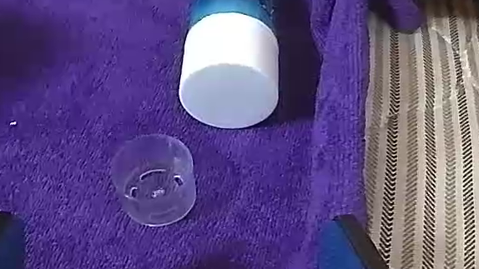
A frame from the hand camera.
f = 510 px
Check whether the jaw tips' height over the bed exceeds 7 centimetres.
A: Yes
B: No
B
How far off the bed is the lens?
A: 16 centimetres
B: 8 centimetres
A
